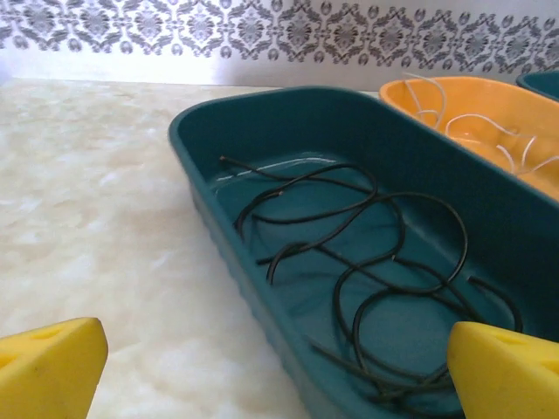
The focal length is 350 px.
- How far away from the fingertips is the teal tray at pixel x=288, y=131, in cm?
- 21.1 centimeters
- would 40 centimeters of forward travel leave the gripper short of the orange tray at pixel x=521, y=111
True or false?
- false
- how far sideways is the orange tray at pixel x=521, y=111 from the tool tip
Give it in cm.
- right by 23.3 centimeters
